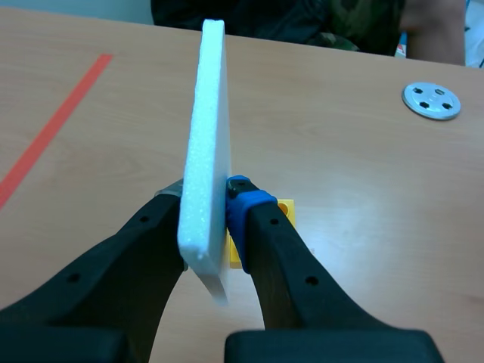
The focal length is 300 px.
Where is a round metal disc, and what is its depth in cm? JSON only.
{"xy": [431, 100], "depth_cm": 41.4}
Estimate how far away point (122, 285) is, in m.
0.07
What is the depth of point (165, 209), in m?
0.10
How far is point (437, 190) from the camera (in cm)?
34.3
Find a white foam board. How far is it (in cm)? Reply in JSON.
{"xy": [205, 136], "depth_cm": 8.4}
